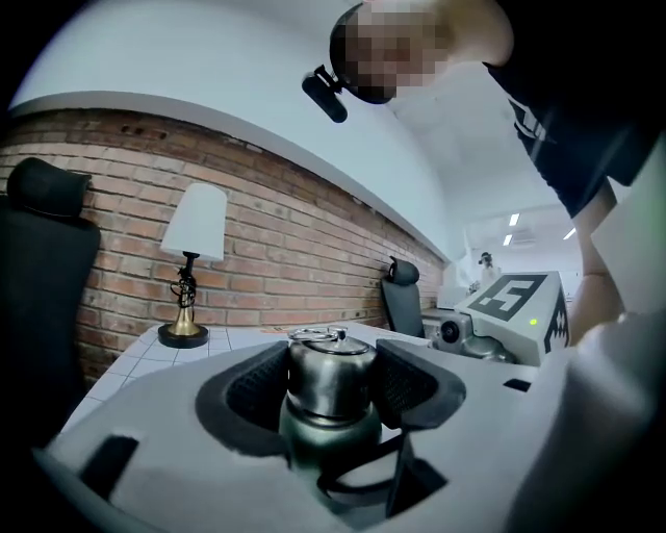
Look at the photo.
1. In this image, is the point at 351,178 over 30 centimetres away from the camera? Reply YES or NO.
YES
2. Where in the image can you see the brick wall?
302,259
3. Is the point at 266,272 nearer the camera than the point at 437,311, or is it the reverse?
The point at 266,272
